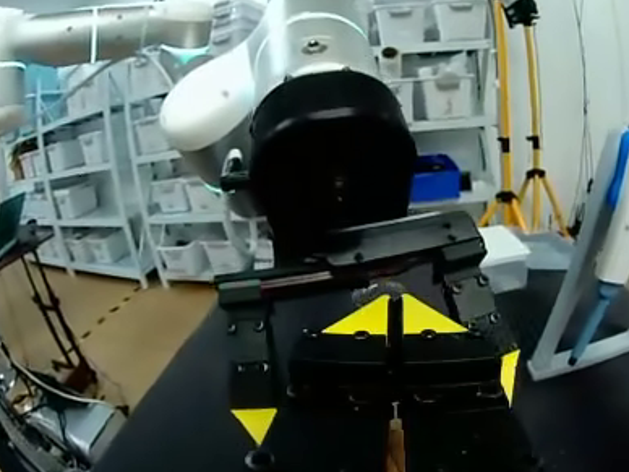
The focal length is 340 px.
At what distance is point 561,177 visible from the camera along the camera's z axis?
1.968m

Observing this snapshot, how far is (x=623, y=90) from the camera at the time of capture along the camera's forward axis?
1.599 m

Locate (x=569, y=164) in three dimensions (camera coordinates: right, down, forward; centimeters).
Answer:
(181.6, -45.9, 191.9)

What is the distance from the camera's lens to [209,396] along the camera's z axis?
389mm

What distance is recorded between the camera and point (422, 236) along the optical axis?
15.4cm

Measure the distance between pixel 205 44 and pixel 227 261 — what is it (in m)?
1.814

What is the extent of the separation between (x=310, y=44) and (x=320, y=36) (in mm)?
14

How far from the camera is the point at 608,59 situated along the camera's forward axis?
1.555 metres

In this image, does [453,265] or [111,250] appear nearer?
[453,265]

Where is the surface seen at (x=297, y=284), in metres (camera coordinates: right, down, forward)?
(-0.009, 0.024, 0.166)

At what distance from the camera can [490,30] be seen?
4.518 ft

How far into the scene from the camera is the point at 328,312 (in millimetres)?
541

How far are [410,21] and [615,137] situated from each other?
1657 millimetres

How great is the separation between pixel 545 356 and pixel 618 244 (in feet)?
0.588

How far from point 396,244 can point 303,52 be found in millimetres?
132

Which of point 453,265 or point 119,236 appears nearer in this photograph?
point 453,265

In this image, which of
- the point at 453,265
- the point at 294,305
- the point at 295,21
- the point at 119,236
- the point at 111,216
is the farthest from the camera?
the point at 119,236

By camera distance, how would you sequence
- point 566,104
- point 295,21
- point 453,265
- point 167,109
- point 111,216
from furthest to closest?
point 111,216
point 566,104
point 167,109
point 295,21
point 453,265

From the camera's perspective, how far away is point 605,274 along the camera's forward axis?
17.7cm

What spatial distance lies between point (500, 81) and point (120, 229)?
3.099m

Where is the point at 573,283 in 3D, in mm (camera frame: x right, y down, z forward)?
(236, 56, 254)

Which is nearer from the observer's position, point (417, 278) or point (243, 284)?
point (243, 284)

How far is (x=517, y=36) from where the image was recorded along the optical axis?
1.673 metres
